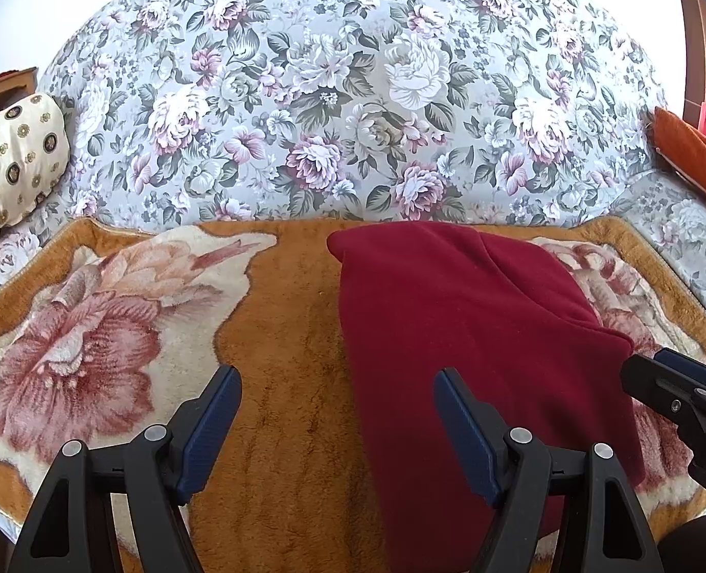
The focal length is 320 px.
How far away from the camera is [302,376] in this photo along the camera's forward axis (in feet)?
0.743

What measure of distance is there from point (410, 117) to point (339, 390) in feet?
1.270

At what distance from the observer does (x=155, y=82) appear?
38.1cm

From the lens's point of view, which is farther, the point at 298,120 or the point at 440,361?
the point at 298,120

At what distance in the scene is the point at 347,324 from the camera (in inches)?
7.89

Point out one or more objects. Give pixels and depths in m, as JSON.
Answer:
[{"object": "plush orange rose blanket", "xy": [290, 395], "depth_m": 0.213}, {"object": "dark red fleece garment", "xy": [469, 329], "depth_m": 0.177}]

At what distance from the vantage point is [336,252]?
0.253 m

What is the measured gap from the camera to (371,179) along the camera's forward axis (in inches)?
17.00

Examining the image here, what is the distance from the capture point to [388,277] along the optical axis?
21.4cm

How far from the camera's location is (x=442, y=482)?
119 millimetres

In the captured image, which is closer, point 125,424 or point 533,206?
point 125,424

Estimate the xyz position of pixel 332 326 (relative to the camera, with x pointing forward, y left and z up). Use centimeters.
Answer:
(27.0, 1.8, -3.4)

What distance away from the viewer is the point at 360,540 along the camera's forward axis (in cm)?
13.3

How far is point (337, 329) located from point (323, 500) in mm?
144

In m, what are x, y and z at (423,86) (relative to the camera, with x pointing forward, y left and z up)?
(0.401, -0.110, 0.305)

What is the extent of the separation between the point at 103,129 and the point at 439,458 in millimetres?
678

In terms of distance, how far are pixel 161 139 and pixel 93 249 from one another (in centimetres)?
23.2

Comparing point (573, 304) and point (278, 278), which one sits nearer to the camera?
point (573, 304)
